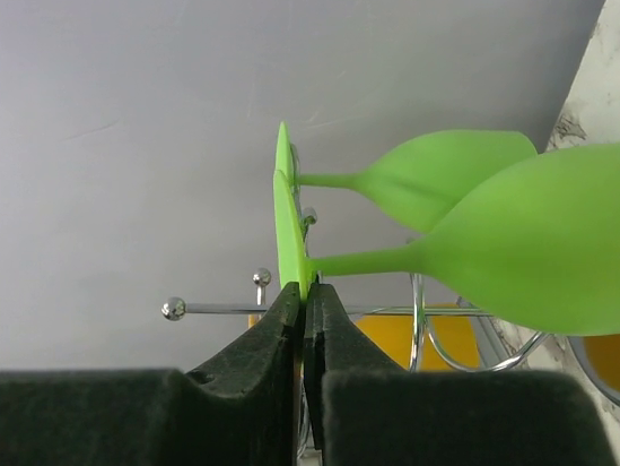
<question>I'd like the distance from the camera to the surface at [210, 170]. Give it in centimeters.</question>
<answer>Estimated at 43.0 centimeters.</answer>
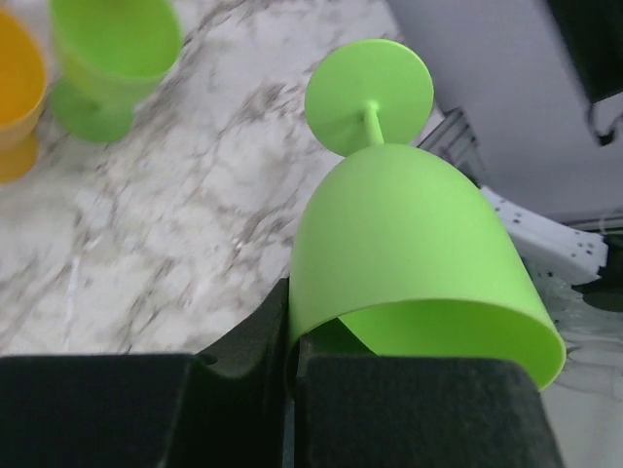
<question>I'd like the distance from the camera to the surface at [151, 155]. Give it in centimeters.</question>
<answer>Estimated at 41.9 centimeters.</answer>
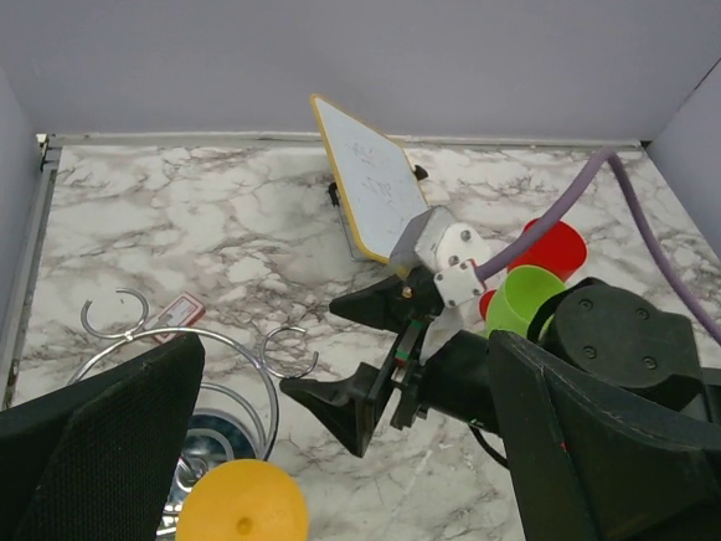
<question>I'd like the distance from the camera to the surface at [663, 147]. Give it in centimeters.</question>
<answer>Estimated at 103.5 centimeters.</answer>
